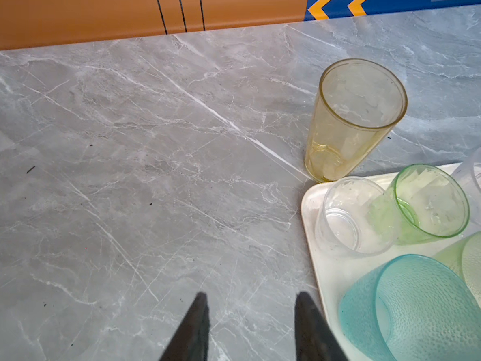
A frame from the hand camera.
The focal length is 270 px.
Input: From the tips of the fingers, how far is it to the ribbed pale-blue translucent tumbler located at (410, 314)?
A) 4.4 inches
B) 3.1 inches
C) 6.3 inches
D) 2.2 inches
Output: C)
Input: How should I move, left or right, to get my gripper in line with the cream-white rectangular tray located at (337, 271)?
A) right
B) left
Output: A)
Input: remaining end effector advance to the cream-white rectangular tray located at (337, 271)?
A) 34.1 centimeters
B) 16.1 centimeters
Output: B)
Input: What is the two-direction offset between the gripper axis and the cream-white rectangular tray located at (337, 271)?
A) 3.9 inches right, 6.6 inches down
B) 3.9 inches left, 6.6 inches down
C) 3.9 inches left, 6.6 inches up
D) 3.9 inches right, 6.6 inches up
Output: A)
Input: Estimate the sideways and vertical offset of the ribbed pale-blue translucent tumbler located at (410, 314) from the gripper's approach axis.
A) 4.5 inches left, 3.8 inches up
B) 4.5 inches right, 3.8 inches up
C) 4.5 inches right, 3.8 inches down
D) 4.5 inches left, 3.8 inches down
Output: C)
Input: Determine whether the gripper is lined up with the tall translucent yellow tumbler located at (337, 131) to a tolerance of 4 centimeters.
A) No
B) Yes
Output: A)
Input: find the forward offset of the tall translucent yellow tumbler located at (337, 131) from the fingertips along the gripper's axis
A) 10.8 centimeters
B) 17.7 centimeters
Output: B)
